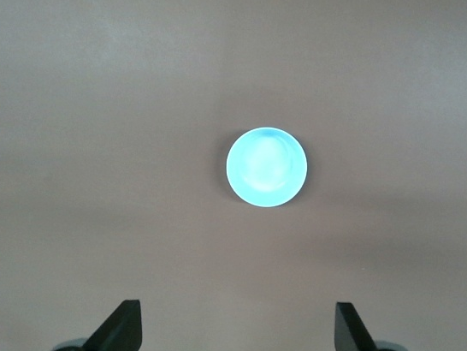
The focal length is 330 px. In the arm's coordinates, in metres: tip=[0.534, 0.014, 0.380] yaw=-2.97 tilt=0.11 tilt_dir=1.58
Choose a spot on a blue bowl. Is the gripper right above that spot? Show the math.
Blue bowl: at (267, 168)
Spot straight below the gripper: (257, 175)
Gap right in the image ≈ 0.016 m
Gap up in the image ≈ 0.011 m
Image right, in the arm's axes = (cos(yaw), sin(yaw)) = (cos(-2.97), sin(-2.97)) = (-0.985, -0.171)
Image up, in the arm's axes = (-sin(yaw), cos(yaw)) = (0.171, -0.985)
Move = gap right × image right + gap up × image up = 0.016 × (-0.985, -0.171) + 0.011 × (0.171, -0.985) = (-0.014, -0.014) m
Goal = tip + move = (0.534, 0.014) + (-0.014, -0.014) = (0.520, 0.000) m
Distance to move = √((-0.014)² + (-0.014)²) = 0.01980 m
Lined up (within 0.02 m)? 0.01980 < 0.02, so yes
